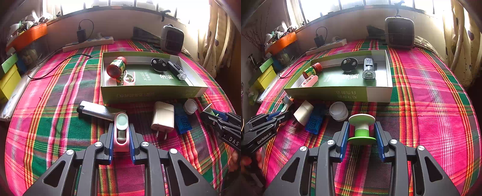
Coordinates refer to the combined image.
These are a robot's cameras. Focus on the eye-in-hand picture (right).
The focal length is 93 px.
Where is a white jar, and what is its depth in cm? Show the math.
Location: (339, 111)
Edge pixels: (332, 103), (345, 119)
Span in the image = sqrt((345 - 332)**2 + (119 - 103)**2) = 21 px
Actual span ~ 3.2 cm
Depth = focal length * actual span / span in the image = 93 * 3.2 / 21 = 14.2 cm
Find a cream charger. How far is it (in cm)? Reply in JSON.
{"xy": [303, 112], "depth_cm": 14.0}
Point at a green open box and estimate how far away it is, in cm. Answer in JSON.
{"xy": [325, 92], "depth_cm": 15.2}
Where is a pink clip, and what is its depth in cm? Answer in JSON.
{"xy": [310, 81], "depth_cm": 19.9}
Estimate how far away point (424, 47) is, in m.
0.30
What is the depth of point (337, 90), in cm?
14.4
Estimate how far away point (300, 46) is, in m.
0.51
